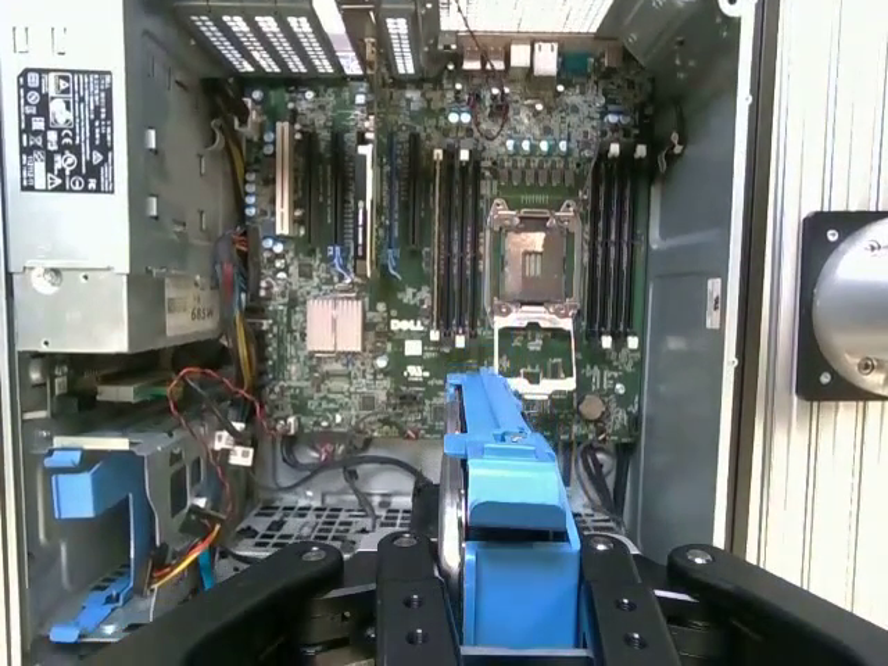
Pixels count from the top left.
Q1. How wide does the motherboard at pixel <446, 225> measure? No need to be exact. Write numbers in words.
A1. Twelve inches

